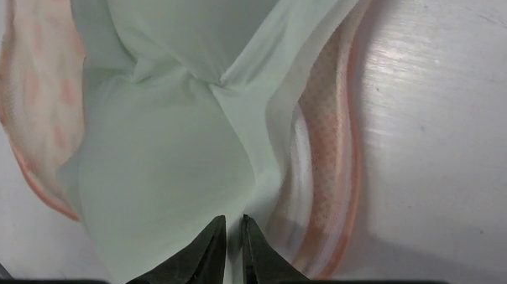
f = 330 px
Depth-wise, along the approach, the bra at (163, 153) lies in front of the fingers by 5.1 cm.
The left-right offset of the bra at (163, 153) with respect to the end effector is 4.1 cm to the left.
